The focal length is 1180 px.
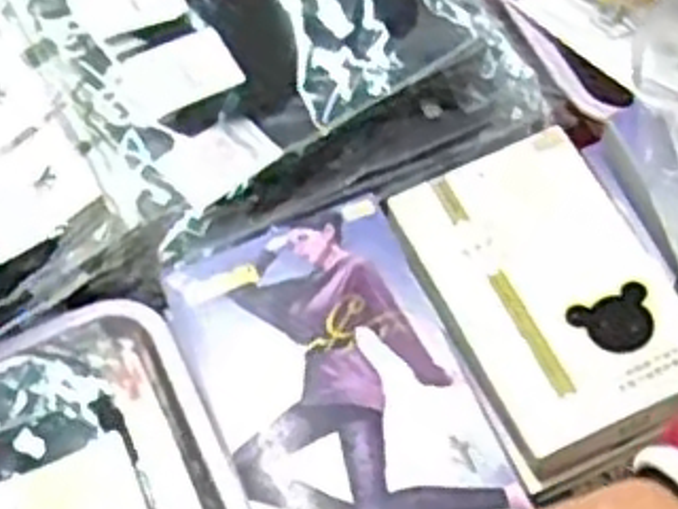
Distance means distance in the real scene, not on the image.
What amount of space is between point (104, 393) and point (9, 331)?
86 millimetres

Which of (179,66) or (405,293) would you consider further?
(179,66)

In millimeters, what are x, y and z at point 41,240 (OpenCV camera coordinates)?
(-195, -8, 812)

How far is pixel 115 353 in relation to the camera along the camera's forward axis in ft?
2.636

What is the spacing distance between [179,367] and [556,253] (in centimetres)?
26.3

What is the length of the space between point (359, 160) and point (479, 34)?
4.77 inches

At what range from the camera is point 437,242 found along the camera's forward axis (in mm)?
808

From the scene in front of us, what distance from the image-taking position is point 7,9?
35.37 inches

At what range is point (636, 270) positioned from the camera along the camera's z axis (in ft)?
2.509

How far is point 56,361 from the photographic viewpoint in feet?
2.634

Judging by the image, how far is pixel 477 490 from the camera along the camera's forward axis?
701mm

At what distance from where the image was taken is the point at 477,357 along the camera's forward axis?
30.04 inches

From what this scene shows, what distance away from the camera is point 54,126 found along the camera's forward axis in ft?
2.779

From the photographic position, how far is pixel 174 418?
2.582 ft

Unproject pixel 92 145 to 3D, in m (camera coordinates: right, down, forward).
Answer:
(-0.166, -0.073, 0.837)

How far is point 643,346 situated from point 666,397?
0.039 meters

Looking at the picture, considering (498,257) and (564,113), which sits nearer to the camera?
(498,257)

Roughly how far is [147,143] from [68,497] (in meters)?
0.242

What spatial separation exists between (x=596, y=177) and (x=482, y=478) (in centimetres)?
23.6

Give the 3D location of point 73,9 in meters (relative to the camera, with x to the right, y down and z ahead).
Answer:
(-0.189, -0.175, 0.892)
